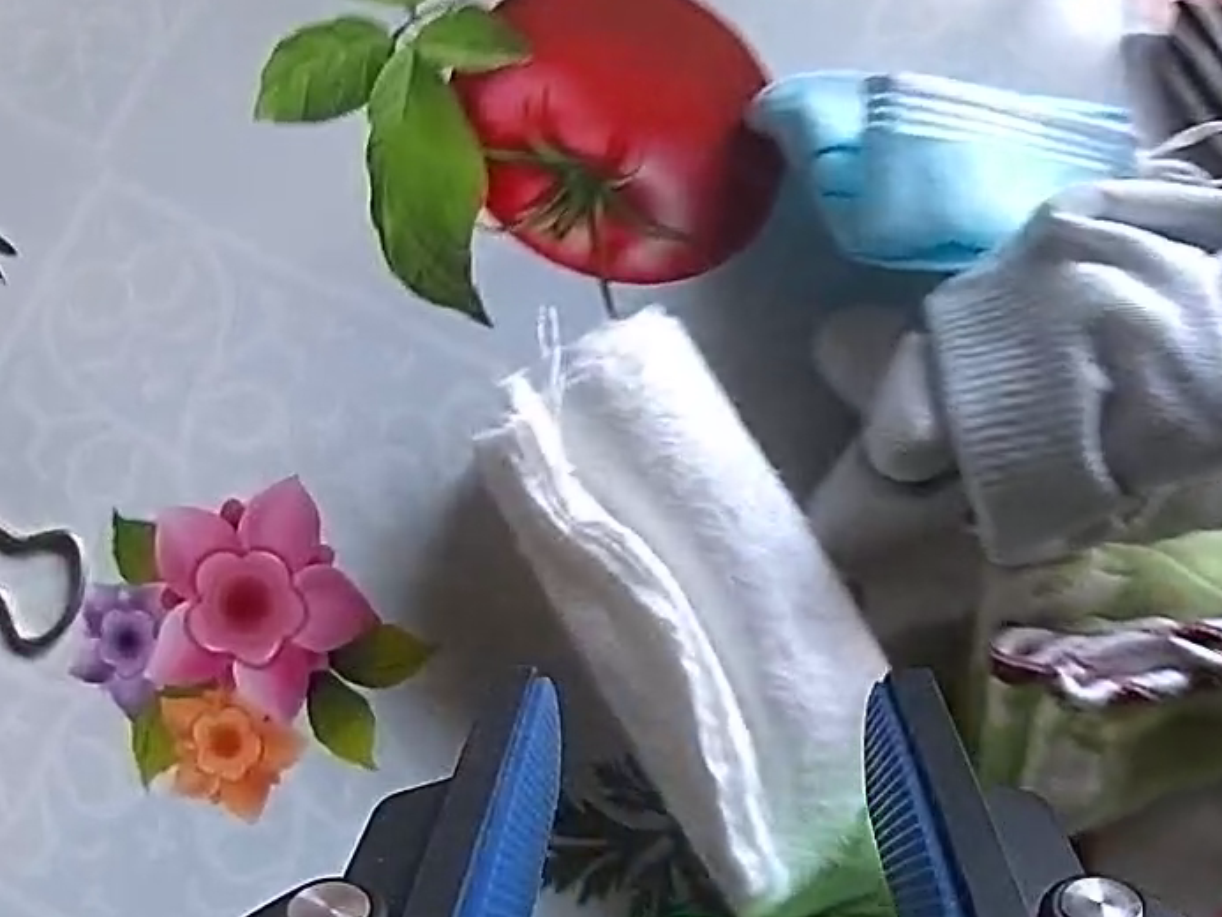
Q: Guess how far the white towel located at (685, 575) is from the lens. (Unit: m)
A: 0.174
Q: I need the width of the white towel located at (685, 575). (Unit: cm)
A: 4.4
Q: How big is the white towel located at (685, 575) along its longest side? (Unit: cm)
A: 9.3
